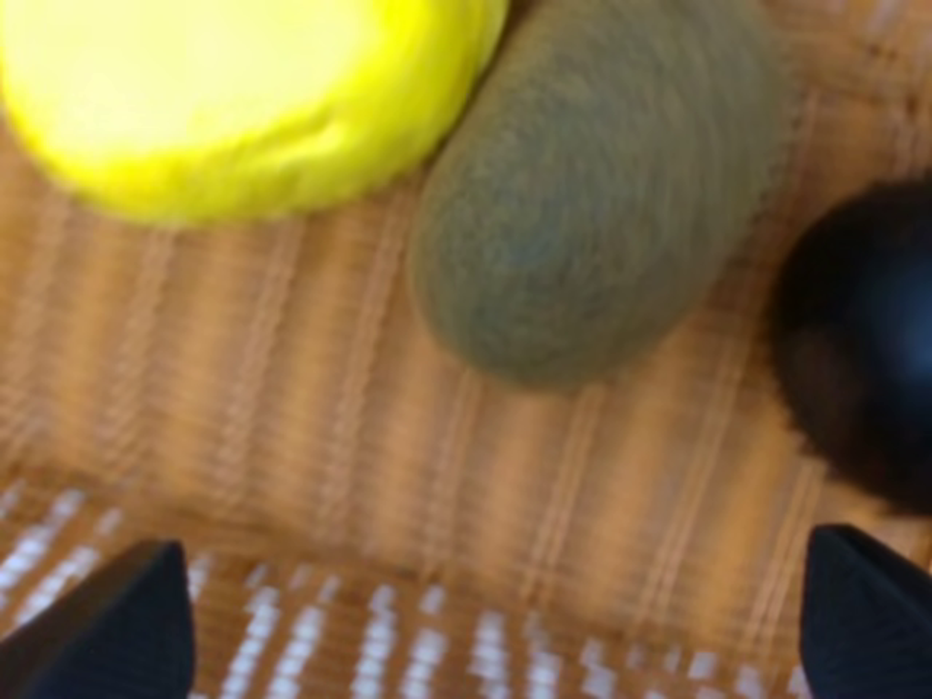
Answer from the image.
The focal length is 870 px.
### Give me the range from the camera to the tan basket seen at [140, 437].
roughly 0.215 m

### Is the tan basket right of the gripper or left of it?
left

